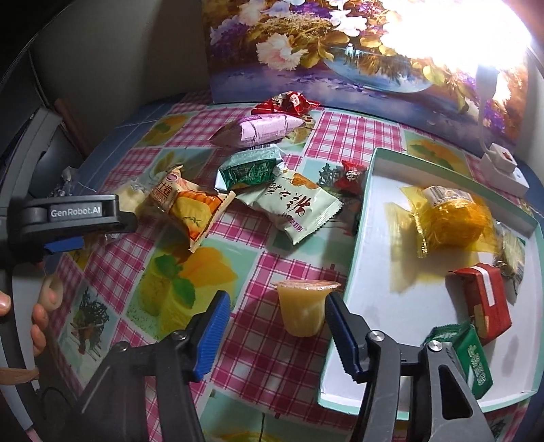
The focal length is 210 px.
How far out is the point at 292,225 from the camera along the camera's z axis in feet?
0.559

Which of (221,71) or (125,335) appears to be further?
(221,71)

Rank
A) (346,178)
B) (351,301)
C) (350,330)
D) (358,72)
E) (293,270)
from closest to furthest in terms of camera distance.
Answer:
(350,330) < (351,301) < (293,270) < (346,178) < (358,72)

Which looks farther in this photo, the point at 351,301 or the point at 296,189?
the point at 296,189

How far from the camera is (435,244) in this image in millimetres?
135

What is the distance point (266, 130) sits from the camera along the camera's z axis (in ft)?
0.670

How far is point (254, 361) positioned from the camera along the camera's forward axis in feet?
0.456

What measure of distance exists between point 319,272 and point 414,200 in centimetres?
11.0

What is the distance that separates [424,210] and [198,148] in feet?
0.971

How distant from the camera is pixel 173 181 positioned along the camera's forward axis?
19.1 centimetres

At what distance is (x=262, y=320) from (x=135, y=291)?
0.142m

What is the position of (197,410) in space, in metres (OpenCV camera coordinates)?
(-0.065, 0.141, 0.120)

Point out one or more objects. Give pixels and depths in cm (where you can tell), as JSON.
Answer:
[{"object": "jelly cup", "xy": [304, 311], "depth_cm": 12.2}, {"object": "tray", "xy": [369, 190]}, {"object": "checked tablecloth", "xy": [299, 143], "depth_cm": 24.3}]

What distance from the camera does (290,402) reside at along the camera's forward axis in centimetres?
12.0

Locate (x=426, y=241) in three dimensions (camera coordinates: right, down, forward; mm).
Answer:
(118, 2, 134)

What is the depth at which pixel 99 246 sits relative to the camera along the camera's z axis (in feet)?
0.727

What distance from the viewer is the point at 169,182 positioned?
0.192m

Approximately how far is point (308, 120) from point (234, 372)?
318 millimetres
